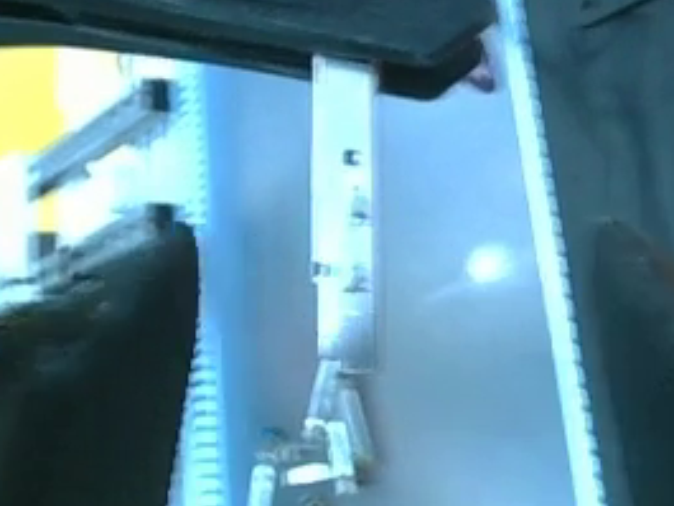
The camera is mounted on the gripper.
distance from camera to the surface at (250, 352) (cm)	74
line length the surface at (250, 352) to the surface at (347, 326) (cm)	61
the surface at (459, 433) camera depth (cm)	56
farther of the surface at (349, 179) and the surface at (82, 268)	surface at (82, 268)
